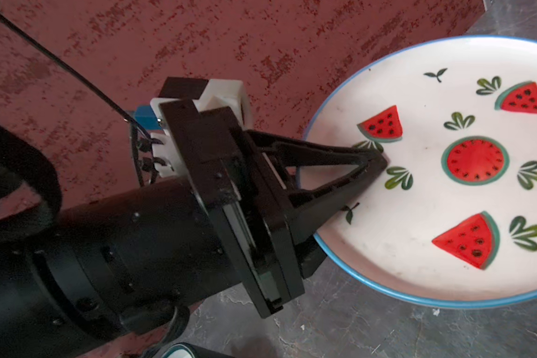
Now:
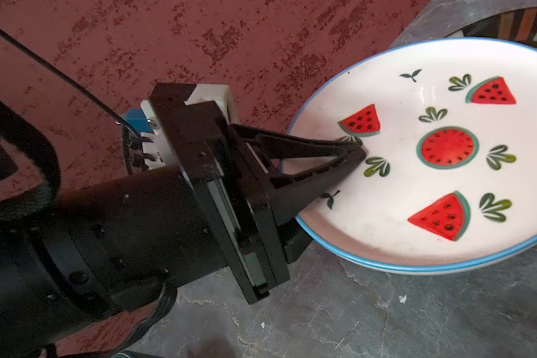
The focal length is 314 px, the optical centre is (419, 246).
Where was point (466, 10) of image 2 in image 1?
hidden
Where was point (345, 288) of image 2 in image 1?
[382, 298]
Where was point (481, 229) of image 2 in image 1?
[511, 258]
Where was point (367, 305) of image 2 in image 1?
[402, 315]
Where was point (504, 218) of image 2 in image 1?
[536, 246]
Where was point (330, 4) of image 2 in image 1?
[373, 34]
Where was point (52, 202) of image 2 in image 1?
moved
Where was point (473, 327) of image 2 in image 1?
[503, 343]
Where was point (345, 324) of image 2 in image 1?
[381, 331]
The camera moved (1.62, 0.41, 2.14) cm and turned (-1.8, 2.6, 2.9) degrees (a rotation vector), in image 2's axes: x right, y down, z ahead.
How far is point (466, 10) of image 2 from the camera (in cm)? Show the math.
Same point in image 1: hidden, so can't triangulate
Depth ≈ 36.9 cm
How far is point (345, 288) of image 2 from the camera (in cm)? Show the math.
Same point in image 1: (382, 298)
Lens distortion: small
With the camera's turn undone = (382, 298) rotated by (1.8, -2.6, -2.9) degrees = (370, 290)
Parallax in x = 370 - 345 = 25 px
Pixels from centre = 370 - 419 = -49 px
Depth = (focal length × move right - pixels from centre × move ahead) / parallax = (314 × 1.62 - (-49) × 2.14) / 25 = (508.68 - (-104.86)) / 25 = 613.54 / 25 = 24.5 cm
